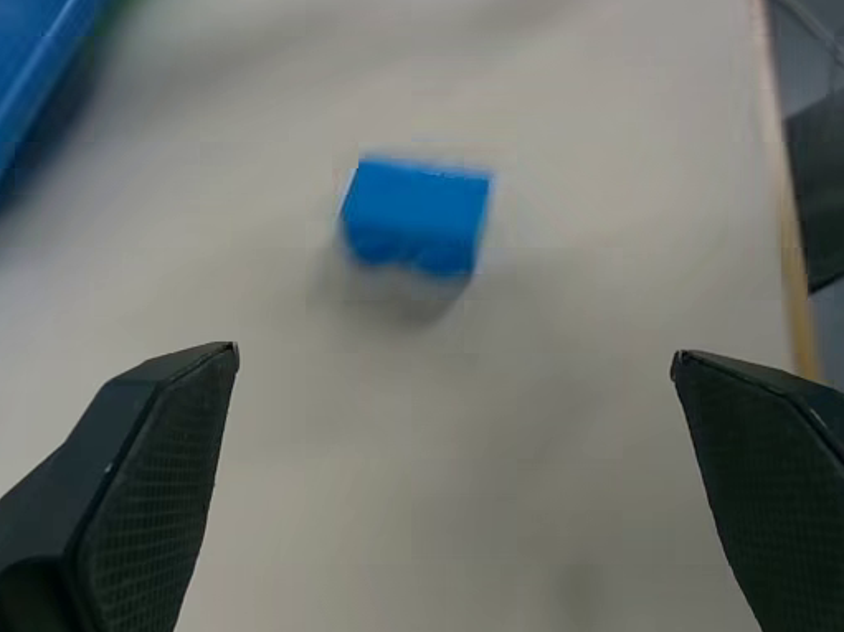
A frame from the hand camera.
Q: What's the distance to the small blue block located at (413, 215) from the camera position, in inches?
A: Roughly 5.9 inches.
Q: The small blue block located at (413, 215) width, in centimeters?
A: Around 3.4 centimeters across.
